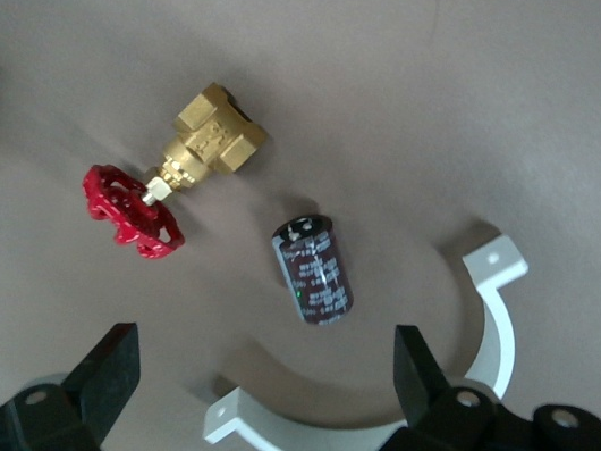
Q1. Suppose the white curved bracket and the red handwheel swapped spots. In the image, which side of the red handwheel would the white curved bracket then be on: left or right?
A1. Left

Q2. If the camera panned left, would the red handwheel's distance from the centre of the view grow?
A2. No

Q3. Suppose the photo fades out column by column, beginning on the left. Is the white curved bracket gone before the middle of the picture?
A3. No

